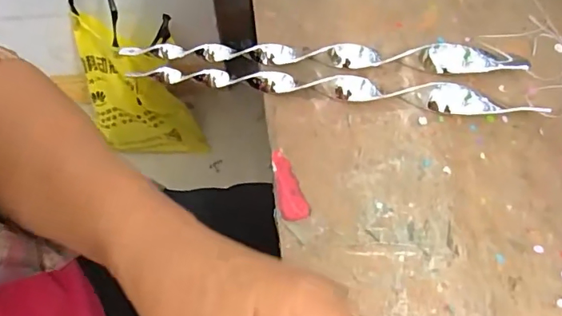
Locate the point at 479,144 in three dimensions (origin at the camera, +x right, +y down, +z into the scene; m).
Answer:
(0.134, -0.010, 0.336)

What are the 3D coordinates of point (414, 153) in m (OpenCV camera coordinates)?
(0.089, -0.004, 0.331)

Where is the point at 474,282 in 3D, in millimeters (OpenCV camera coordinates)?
(114, 72, 301)

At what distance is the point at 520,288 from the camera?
0.986ft

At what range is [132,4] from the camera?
2.806 feet

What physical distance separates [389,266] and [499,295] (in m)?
0.064

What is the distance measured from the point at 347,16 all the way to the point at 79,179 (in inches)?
9.49

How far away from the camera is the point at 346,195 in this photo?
0.319 meters

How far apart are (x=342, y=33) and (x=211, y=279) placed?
245 mm

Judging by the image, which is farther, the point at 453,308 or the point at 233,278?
the point at 453,308

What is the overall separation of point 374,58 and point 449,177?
98 millimetres

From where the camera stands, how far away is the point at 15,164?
25.8cm

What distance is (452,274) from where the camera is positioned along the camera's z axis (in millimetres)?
302

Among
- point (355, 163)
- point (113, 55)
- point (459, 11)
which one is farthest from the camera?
point (113, 55)

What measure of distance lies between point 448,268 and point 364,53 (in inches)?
6.06

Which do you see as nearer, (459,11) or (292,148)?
(292,148)

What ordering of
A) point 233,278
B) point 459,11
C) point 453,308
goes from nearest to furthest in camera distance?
point 233,278 → point 453,308 → point 459,11

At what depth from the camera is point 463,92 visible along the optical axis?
330 millimetres

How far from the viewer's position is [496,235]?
0.312 m

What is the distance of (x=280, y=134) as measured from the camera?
1.100ft

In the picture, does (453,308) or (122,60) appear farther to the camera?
(122,60)

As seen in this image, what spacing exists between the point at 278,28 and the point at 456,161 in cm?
16.5

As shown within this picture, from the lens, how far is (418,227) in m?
0.312
